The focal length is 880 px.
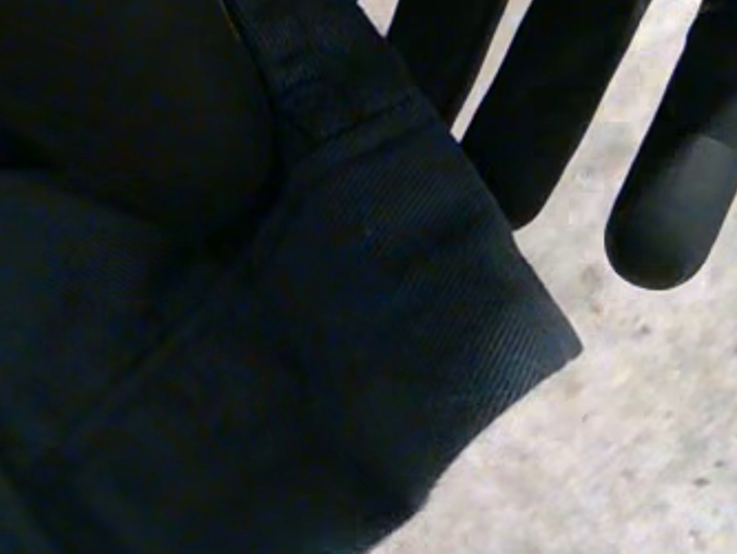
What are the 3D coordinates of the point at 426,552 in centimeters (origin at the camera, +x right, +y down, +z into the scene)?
(3.8, 17.9, 57.0)

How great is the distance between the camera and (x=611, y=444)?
0.546 metres

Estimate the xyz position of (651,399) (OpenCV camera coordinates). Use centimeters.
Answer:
(17.7, 7.7, 54.3)

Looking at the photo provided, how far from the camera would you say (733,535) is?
20.29 inches

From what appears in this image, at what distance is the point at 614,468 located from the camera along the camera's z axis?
1.783ft

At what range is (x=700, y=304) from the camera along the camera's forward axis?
54.3 cm

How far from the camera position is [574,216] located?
58.0 cm

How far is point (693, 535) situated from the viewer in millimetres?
523

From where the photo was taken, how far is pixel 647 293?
55.4 cm

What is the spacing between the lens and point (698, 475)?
1.728 feet

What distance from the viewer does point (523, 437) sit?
564 mm
